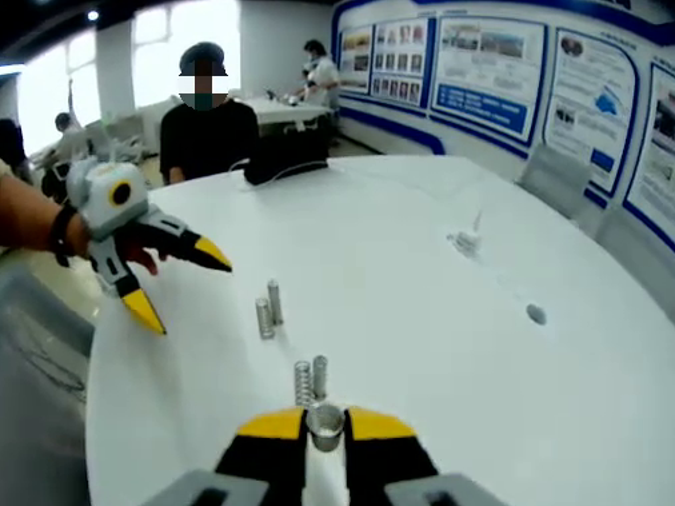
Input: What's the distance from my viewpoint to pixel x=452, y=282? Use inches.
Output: 15.1 in
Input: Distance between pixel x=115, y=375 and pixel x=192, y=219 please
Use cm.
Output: 34.3 cm
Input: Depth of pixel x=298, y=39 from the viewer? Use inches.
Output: 140.5 in
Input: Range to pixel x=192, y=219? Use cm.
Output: 49.1 cm
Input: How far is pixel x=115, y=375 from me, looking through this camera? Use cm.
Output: 21.4 cm
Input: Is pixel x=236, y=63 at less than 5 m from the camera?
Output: yes
